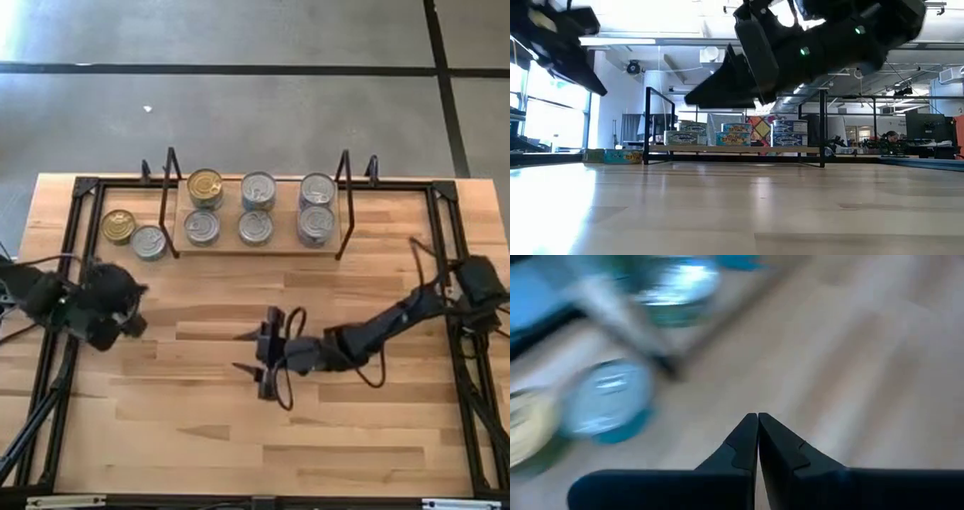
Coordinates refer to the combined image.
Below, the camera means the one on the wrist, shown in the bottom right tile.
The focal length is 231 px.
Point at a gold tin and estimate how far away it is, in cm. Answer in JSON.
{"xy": [524, 431], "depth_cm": 21.5}
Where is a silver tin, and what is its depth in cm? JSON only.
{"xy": [606, 397], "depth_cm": 23.1}
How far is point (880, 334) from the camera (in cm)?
29.9
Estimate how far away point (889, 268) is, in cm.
36.7
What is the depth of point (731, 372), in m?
0.277
